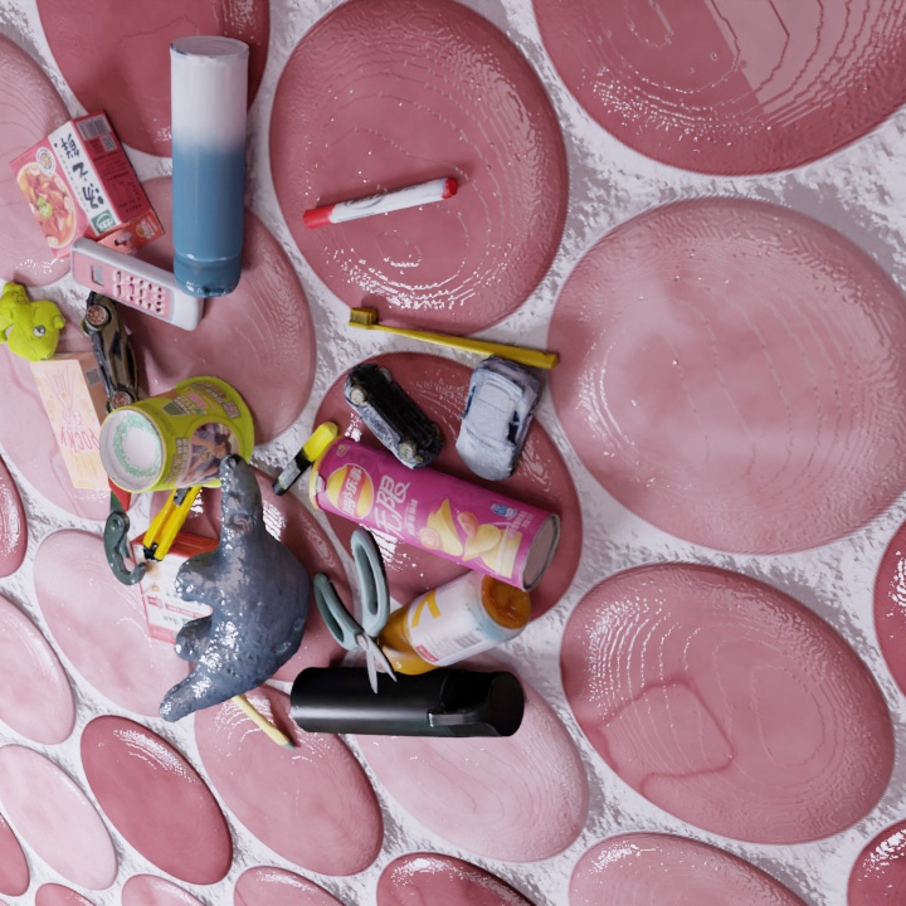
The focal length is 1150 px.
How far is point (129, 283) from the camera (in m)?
1.085
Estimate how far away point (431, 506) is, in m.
0.956
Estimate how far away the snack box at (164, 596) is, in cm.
127.2
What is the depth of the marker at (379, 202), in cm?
92.2
